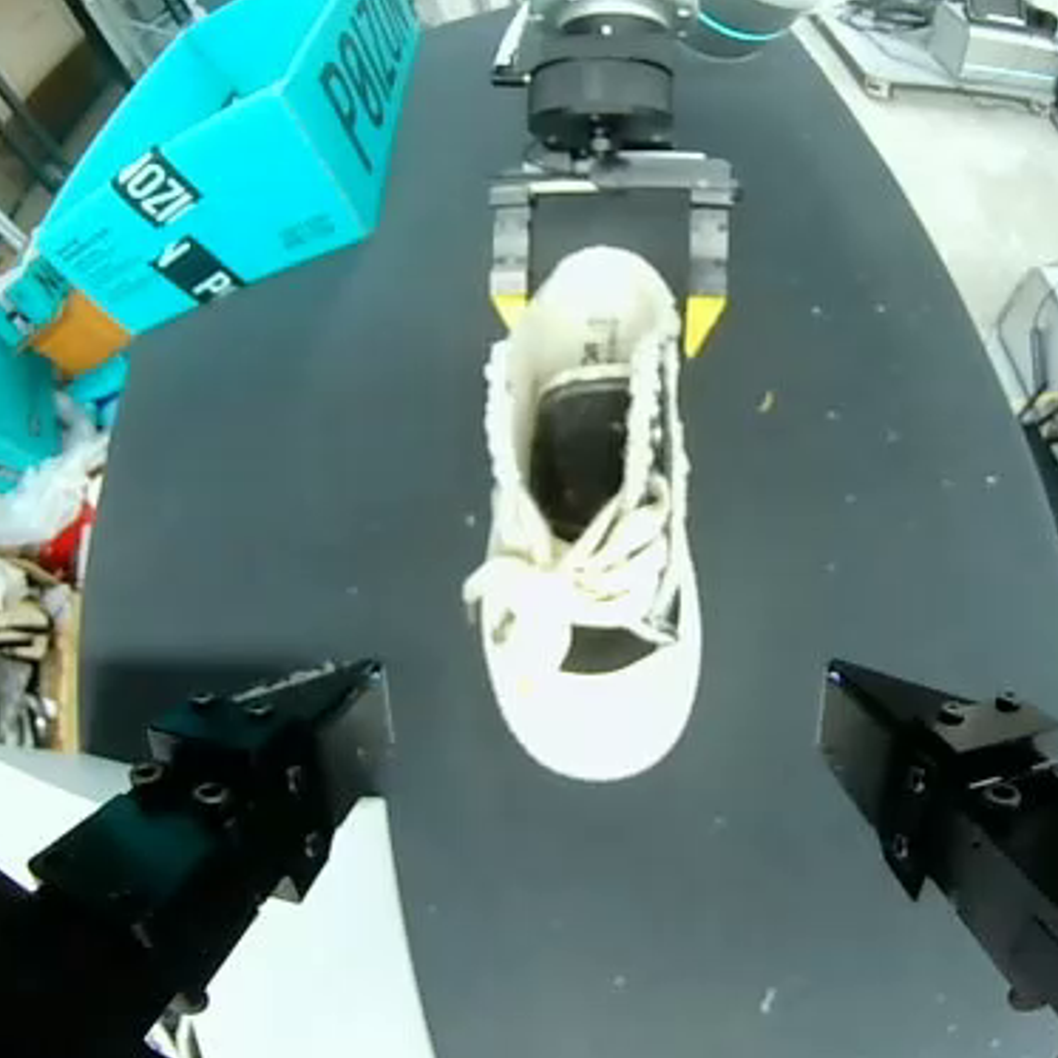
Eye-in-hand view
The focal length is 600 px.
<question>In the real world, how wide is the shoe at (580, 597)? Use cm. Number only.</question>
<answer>7.4</answer>
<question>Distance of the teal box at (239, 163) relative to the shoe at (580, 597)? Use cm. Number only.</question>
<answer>37.0</answer>
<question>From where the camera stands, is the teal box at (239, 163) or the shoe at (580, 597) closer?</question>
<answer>shoe</answer>
